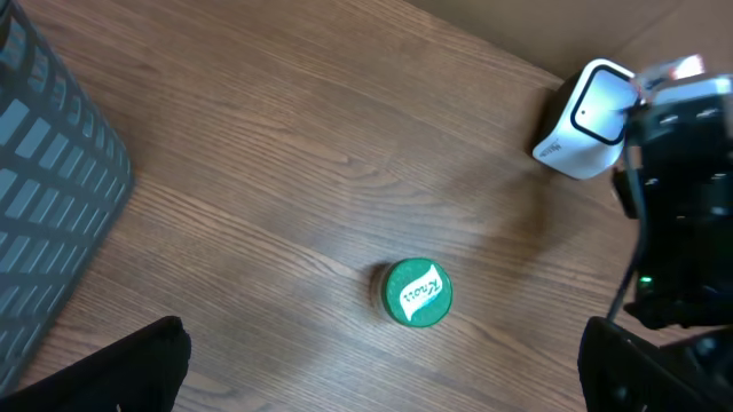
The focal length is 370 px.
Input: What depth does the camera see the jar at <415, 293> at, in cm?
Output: 34.6 cm
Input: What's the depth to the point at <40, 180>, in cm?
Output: 24.3 cm
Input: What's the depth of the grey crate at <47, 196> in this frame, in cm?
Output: 25.7 cm
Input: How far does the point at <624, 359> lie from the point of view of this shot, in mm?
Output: 78 mm
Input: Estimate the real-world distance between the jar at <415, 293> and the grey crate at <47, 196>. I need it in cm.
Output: 29.5 cm
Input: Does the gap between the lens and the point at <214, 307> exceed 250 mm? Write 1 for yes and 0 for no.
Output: 1
